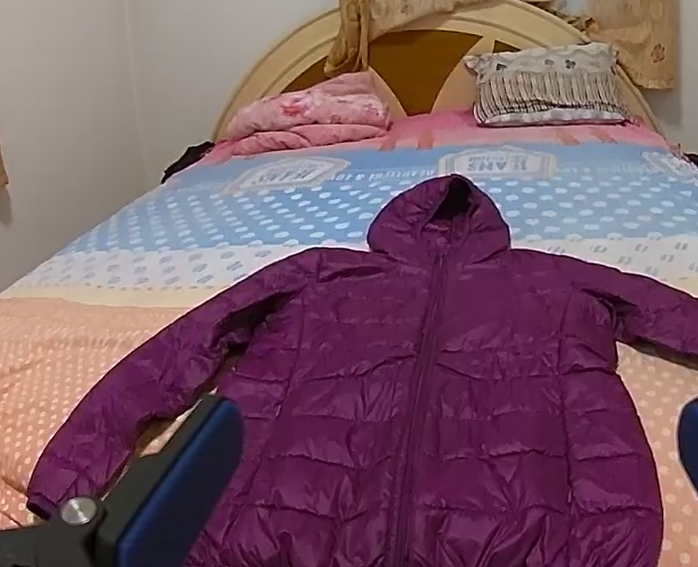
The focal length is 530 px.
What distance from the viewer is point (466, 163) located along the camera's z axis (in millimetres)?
1313

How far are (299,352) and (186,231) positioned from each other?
63.5 cm

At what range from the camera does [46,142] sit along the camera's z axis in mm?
1912

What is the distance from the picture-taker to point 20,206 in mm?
1816

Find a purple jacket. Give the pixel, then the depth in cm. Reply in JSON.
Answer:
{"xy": [421, 403], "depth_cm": 48.6}

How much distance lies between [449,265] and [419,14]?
4.952 feet

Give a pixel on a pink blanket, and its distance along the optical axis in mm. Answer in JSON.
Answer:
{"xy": [319, 113], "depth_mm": 1739}

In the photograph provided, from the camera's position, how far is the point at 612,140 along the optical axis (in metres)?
1.41

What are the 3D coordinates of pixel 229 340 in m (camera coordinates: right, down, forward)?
(-0.148, 0.069, 0.632)

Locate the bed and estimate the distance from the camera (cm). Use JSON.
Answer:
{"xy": [47, 352], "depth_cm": 71.5}

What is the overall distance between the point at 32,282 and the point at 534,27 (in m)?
1.89

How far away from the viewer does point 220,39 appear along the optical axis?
2196mm

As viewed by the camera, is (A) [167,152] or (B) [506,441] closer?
(B) [506,441]

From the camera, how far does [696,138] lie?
1807 millimetres

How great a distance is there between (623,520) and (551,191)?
0.85m

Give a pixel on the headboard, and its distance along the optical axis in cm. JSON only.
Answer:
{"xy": [415, 67], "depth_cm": 199.7}

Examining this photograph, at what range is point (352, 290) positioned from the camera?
710mm

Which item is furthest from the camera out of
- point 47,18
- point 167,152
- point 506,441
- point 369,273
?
point 167,152

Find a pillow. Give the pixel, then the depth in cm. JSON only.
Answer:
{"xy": [549, 88], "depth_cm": 169.4}

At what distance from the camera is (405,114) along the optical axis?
2.09 meters

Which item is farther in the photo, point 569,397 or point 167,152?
point 167,152

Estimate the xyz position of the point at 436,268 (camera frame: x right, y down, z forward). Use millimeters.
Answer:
(126, -21, 757)
